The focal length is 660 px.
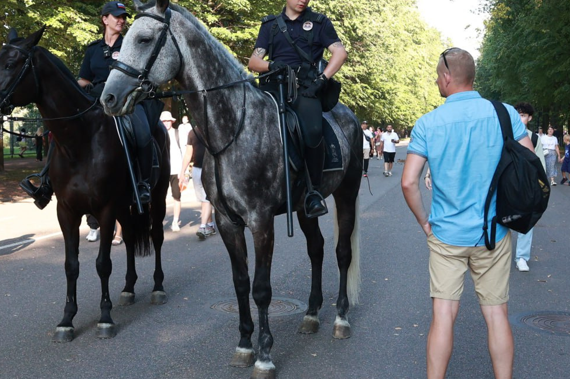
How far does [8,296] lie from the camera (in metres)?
7.16

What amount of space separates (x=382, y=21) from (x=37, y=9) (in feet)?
73.6

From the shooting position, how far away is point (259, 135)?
5.07 meters

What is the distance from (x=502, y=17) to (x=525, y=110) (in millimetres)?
24222

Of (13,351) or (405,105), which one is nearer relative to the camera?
(13,351)

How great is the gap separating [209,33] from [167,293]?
3392 mm

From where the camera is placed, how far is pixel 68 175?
5.99 m

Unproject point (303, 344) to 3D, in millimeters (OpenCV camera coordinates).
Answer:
(158, 1314, 5638)

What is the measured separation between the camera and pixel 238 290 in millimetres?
5152

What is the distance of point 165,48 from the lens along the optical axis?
4.64 meters

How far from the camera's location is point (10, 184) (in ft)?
73.4

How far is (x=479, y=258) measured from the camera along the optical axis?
13.4 ft

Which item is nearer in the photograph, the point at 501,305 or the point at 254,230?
the point at 501,305

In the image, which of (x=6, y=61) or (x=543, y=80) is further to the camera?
(x=543, y=80)

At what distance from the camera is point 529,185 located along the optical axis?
3.89 meters

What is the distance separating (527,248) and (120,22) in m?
5.95

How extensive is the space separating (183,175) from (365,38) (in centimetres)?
2437

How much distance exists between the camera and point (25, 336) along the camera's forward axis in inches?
228

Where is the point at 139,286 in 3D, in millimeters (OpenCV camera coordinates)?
(-1699, 1140, 7719)

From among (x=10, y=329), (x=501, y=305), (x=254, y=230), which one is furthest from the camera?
(x=10, y=329)

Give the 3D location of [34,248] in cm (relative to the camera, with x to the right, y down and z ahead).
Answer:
(-390, 93, 1026)

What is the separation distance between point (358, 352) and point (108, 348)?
6.78ft

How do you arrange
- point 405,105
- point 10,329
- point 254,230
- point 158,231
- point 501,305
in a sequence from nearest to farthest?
point 501,305 → point 254,230 → point 10,329 → point 158,231 → point 405,105
